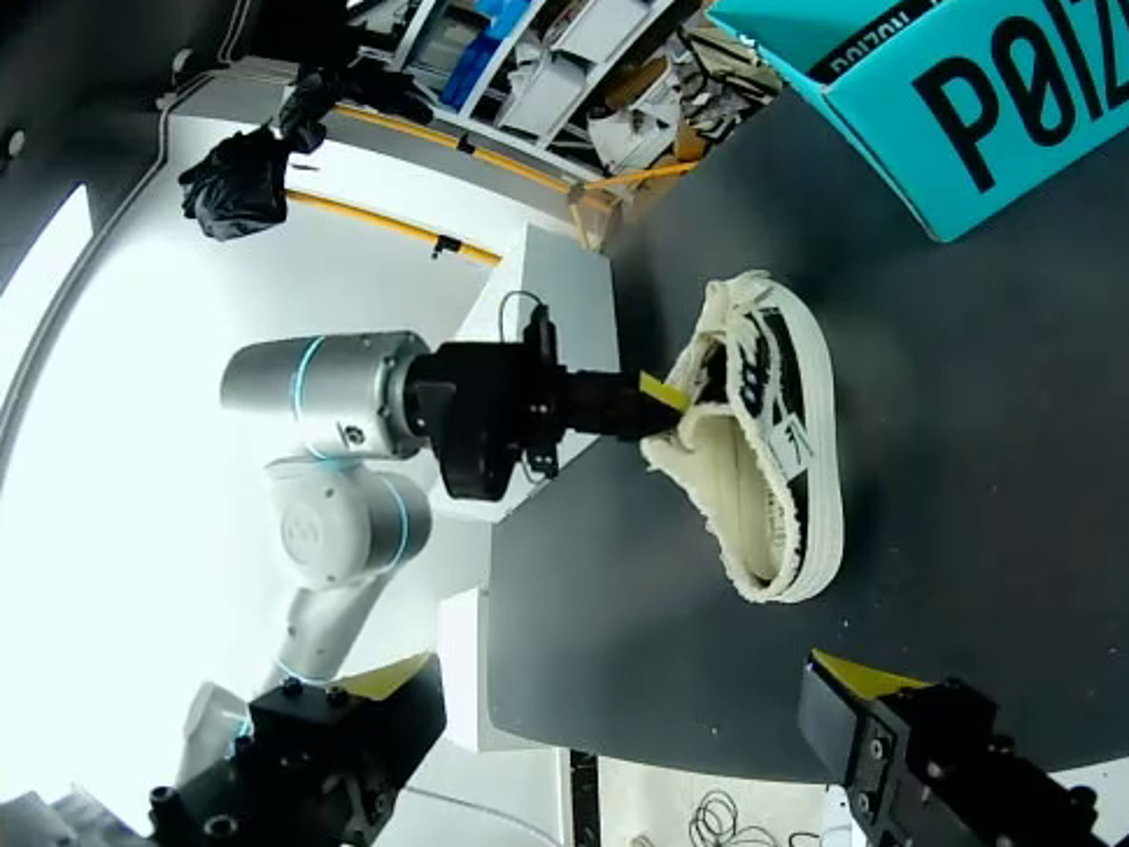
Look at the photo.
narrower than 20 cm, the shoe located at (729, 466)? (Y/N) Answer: Y
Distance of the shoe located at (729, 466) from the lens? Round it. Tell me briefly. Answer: Relative to the camera, the shoe located at (729, 466) sits at a depth of 34 cm.
